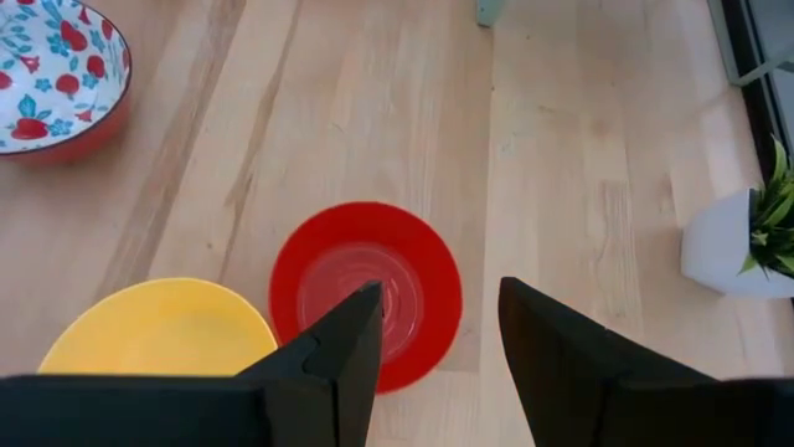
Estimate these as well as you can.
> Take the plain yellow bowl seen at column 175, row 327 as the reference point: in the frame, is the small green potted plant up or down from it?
Up.
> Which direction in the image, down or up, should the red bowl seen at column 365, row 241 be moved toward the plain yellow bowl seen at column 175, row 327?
Down.
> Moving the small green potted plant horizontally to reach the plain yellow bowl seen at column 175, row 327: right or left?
Left.
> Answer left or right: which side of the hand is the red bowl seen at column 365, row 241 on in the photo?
Left.
